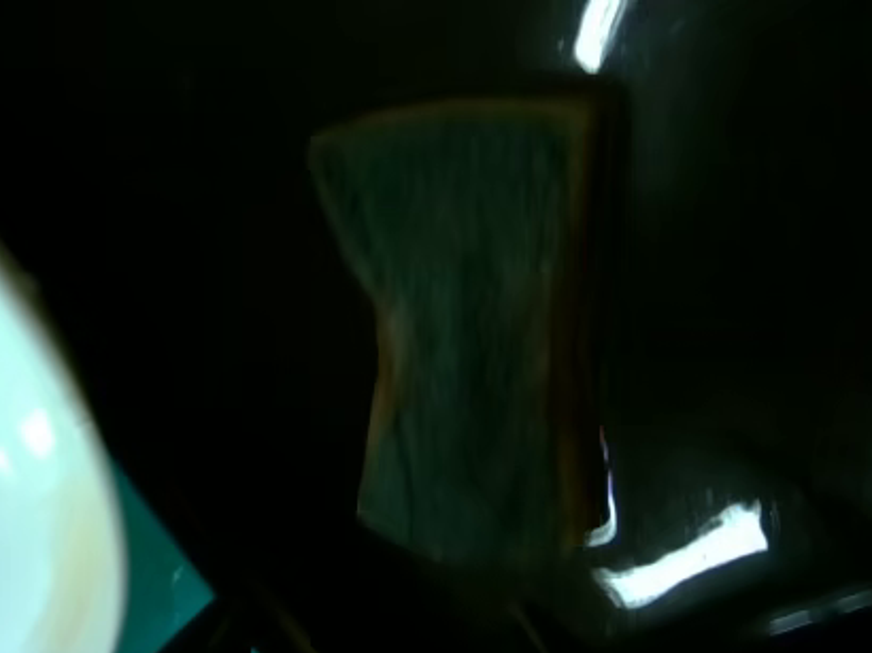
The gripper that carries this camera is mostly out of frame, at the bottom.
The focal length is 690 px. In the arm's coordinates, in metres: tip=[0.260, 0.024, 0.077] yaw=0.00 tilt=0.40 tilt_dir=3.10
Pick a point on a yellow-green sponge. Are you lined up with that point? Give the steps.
Yellow-green sponge: at (475, 320)
Going straight down, the gripper lands at: (501, 414)
Error right in the picture ≈ -0.008 m
Error up in the picture ≈ 0.021 m
Picture right, in the arm's axes = (cos(yaw), sin(yaw)) = (cos(0.00), sin(0.00)) = (1.000, 0.000)
Picture up, in the arm's axes = (-sin(yaw), cos(yaw)) = (0.000, 1.000)
Move = error right · picture right + error up · picture up = -0.008 · (1.000, 0.000) + 0.021 · (0.000, 1.000) = (-0.008, 0.021) m
Goal = tip + move = (0.260, 0.024) + (-0.008, 0.021) = (0.252, 0.045) m
Distance to move = √((-0.008)² + 0.021²) = 0.022 m
Lined up (within 0.02 m)? 0.022 ≥ 0.02, so no
